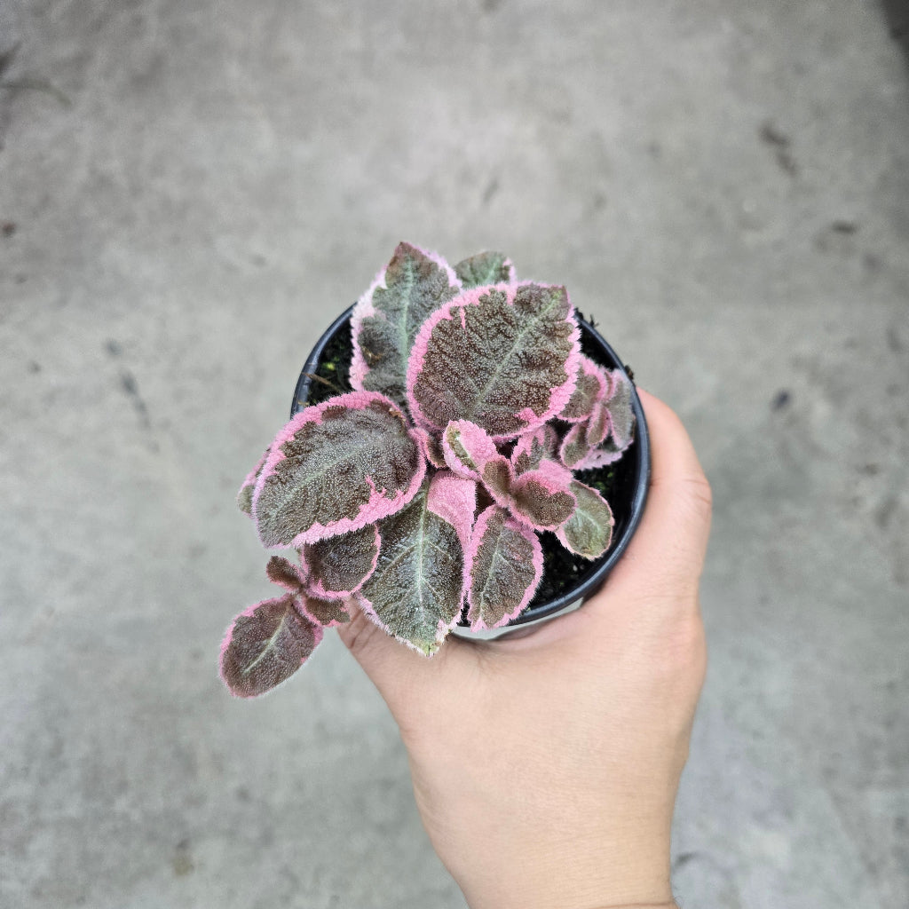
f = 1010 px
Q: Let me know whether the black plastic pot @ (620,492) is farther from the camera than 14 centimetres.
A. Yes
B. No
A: A
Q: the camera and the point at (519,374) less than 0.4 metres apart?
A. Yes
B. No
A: A
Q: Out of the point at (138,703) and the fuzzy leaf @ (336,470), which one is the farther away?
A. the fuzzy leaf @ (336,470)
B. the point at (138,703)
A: B
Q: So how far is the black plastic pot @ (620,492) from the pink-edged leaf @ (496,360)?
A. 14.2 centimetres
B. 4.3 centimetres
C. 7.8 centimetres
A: C
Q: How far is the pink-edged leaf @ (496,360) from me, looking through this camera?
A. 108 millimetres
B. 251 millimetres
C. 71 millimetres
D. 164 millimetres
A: B
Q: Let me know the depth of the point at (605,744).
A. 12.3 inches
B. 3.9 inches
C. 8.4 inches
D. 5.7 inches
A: A
